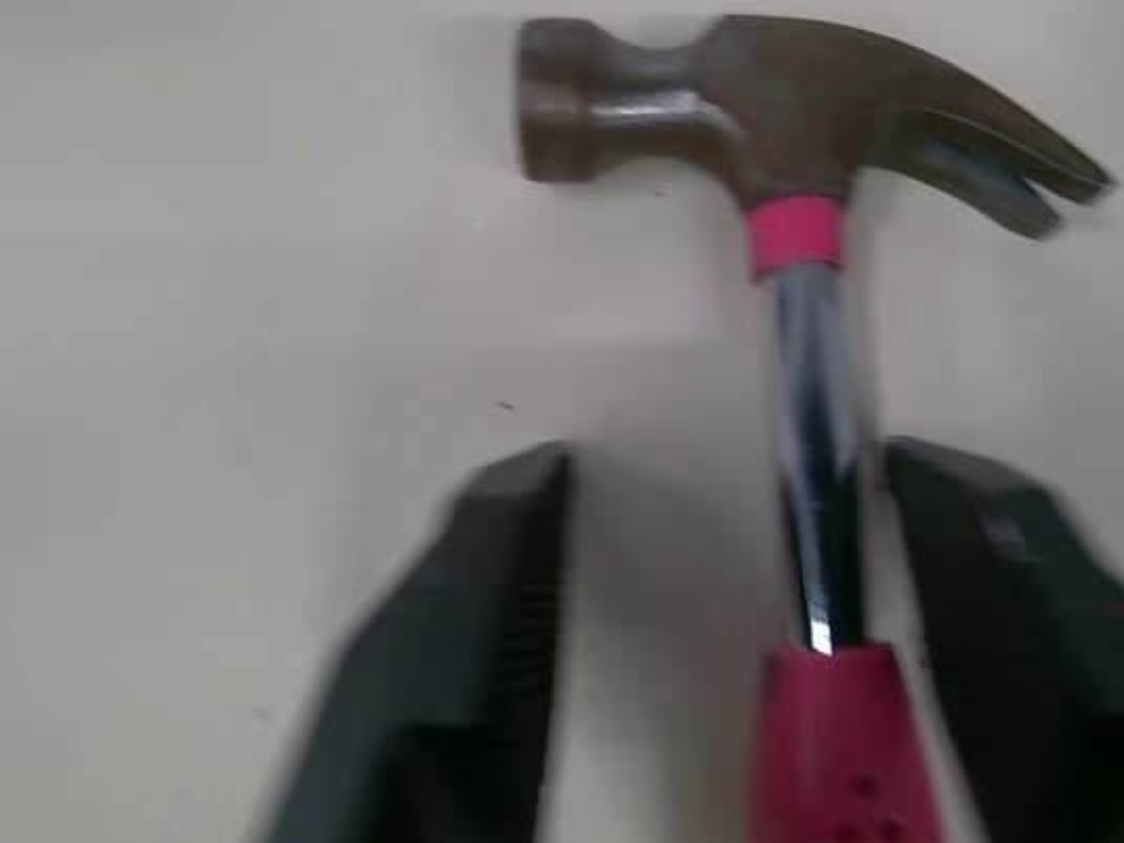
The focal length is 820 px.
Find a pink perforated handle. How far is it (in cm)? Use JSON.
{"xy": [845, 808], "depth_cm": 8.6}
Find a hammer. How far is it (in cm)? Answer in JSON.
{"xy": [778, 106], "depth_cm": 10.1}
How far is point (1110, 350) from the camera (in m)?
0.101
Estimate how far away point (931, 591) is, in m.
0.092
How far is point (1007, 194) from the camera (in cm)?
10.4
